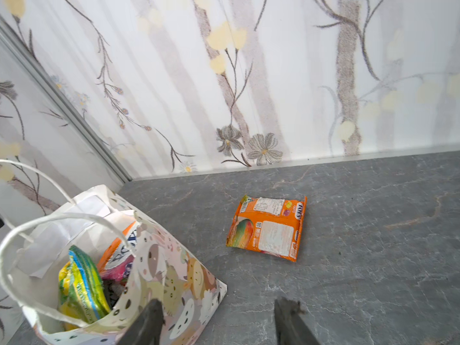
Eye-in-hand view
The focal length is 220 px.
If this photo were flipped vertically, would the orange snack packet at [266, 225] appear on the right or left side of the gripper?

right

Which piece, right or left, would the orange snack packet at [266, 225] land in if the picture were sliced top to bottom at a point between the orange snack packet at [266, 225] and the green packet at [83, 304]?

right

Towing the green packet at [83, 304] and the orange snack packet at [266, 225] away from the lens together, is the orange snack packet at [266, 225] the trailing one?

no

